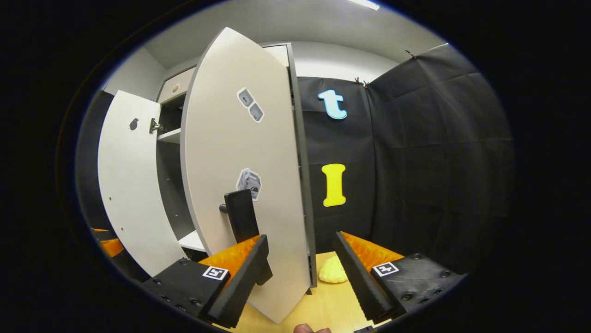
closer: point column 402, row 222 or point column 353, row 112 - point column 402, row 222
nearer of point column 410, row 110 and point column 180, row 192 - point column 180, row 192
more remote of point column 319, row 281 and point column 358, row 207 - point column 358, row 207
point column 353, row 112–point column 180, row 192 distance - 114.7 cm
depth of point column 325, row 183 - 90.5 cm
